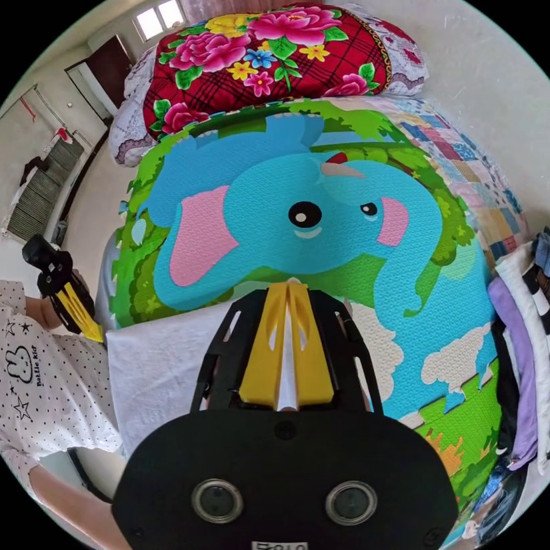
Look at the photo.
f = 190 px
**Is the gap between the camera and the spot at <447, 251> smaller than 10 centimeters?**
No

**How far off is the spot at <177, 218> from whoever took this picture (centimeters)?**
30.5 centimeters

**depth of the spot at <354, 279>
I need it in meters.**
0.229 meters

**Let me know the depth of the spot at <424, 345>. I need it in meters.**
0.186 meters

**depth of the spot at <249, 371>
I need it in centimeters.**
6.6 centimeters

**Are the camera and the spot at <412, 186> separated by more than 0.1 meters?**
Yes

